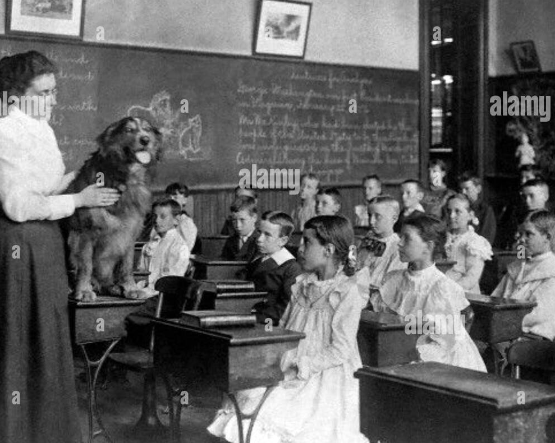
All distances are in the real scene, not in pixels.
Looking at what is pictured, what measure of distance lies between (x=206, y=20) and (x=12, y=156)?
5229 millimetres

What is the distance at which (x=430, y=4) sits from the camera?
9.88 meters

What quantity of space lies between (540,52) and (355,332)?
7023mm

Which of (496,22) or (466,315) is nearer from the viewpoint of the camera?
(466,315)

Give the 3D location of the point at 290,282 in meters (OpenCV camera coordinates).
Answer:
(0.06, 0.28, 4.02)

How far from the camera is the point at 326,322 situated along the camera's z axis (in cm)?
328

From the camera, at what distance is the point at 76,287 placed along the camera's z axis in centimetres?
331

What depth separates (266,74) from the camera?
809 centimetres

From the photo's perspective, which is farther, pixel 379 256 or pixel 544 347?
pixel 379 256

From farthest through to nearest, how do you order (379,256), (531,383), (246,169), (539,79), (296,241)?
(539,79), (246,169), (296,241), (379,256), (531,383)

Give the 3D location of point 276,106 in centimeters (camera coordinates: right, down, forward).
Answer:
(-1, -105, 816)

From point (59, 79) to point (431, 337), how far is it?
431 cm

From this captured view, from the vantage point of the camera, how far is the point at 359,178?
8869mm

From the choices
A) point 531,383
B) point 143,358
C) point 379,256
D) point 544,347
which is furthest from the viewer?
point 379,256

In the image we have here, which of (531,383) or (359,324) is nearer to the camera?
(531,383)

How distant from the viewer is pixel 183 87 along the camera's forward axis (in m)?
7.53

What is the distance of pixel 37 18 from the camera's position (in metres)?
6.72

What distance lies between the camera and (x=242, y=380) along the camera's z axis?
273cm

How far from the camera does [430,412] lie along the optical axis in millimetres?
2235

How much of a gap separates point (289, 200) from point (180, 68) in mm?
1666

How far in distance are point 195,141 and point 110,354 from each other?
3.87 m

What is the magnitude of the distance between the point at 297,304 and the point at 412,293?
0.59 m

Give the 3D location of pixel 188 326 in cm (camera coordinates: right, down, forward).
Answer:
(-28, 34, 288)
